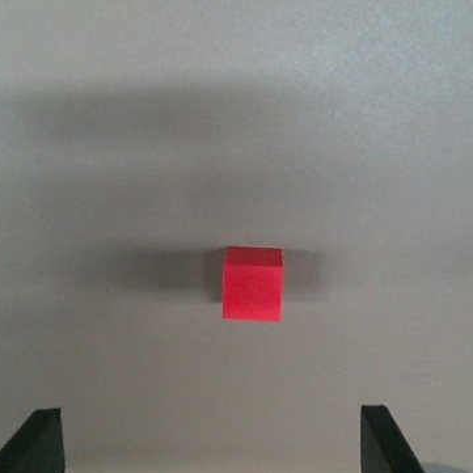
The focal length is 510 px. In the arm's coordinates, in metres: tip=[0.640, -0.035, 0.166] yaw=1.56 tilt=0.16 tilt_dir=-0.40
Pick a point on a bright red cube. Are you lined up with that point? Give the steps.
Bright red cube: at (253, 283)
Where the gripper would land: (238, 273)
Offset right in the image ~ 0.009 m
Offset up in the image ~ -0.007 m
Image right, in the arm's axes = (cos(yaw), sin(yaw)) = (cos(1.56), sin(1.56)) = (0.011, 1.000)
Image up, in the arm's axes = (-sin(yaw), cos(yaw)) = (-1.000, 0.011)
Move = offset right * image right + offset up * image up = 0.009 * (0.011, 1.000) + (-0.007) * (-1.000, 0.011) = (0.007, 0.009) m
Target = tip + move = (0.640, -0.035) + (0.007, 0.009) = (0.647, -0.026) m
Length of the move = sqrt(0.007**2 + 0.009**2) = 0.011 m
Lined up (within 0.02 m)? 0.011 < 0.02, so yes
